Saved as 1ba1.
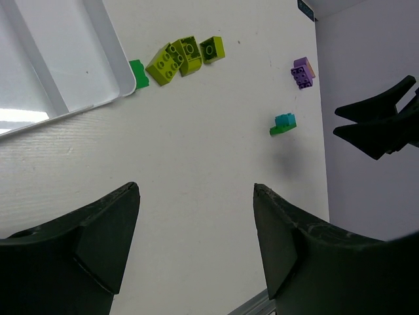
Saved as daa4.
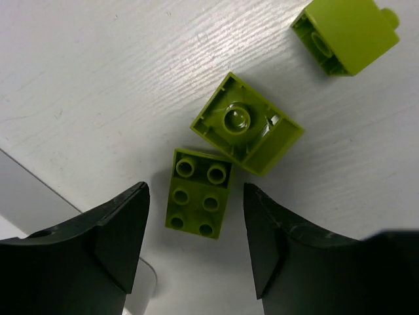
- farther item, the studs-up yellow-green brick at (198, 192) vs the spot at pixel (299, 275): the studs-up yellow-green brick at (198, 192)
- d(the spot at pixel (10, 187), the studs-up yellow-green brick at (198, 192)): 118 mm
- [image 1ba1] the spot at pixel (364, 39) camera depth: 731 mm
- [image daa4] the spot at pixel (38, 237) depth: 71 mm
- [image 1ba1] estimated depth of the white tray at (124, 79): 294 mm
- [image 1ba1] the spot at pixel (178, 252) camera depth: 360 mm
